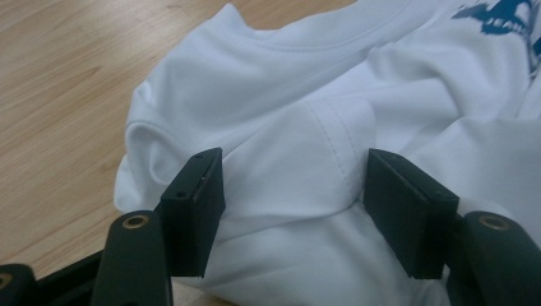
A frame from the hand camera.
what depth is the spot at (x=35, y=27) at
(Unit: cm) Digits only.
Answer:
16.4
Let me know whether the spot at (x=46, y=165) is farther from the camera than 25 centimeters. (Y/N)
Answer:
N
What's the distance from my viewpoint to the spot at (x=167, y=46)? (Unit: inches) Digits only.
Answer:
6.1
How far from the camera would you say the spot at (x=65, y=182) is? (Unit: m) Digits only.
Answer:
0.120
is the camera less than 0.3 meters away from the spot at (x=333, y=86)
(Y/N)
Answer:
Y
